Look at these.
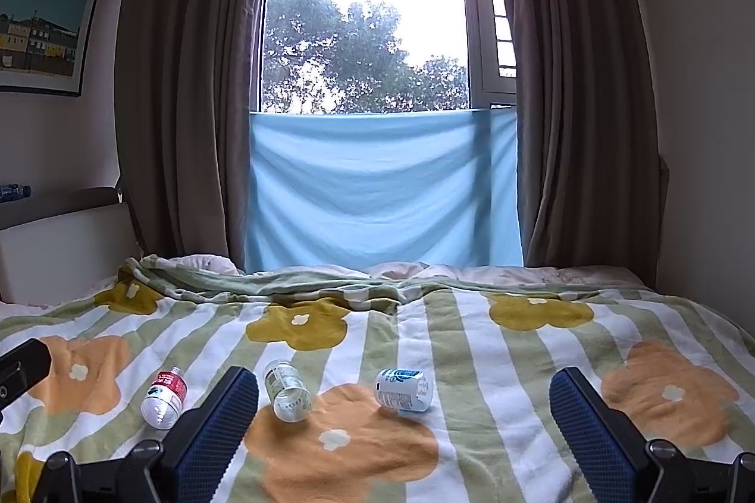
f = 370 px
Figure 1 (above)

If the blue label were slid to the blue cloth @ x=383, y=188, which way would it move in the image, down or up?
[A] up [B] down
[A] up
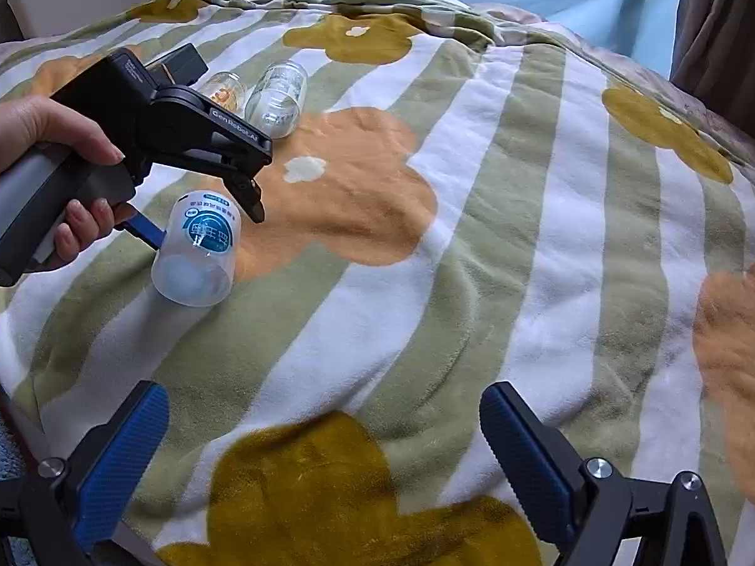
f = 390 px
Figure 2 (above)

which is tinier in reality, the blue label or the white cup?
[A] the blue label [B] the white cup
[A] the blue label
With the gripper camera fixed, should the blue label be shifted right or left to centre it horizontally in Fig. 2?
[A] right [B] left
[A] right
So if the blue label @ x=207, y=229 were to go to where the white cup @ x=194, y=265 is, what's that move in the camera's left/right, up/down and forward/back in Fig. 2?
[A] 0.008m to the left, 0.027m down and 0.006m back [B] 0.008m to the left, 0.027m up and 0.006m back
[A] 0.008m to the left, 0.027m down and 0.006m back
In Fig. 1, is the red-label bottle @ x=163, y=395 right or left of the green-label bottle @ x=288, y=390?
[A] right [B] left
[B] left
